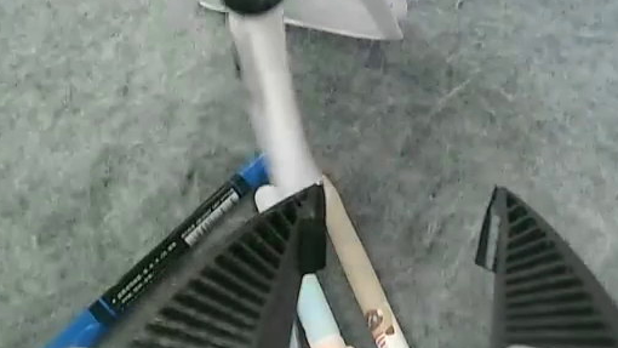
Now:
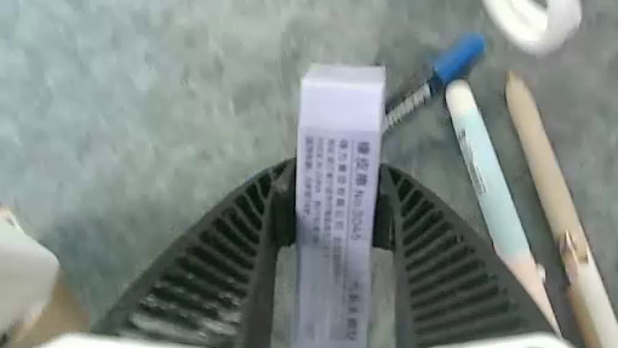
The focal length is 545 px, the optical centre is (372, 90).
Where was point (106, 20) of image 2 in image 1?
out of view
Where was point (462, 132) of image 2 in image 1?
hidden
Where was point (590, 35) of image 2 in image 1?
[384, 126]
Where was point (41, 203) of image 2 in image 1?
out of view
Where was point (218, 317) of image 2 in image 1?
on the gripper
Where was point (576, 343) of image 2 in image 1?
out of view
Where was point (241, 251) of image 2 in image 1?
on the gripper
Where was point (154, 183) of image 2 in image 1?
out of view
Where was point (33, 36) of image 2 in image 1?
out of view
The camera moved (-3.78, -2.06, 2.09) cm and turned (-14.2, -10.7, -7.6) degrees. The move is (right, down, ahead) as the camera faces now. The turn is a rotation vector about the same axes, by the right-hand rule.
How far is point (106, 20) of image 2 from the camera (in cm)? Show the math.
In image 1: out of view, so can't triangulate
Depth ≈ 26.5 cm
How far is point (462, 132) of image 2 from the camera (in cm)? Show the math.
In image 1: hidden, so can't triangulate
Depth ≈ 21.9 cm
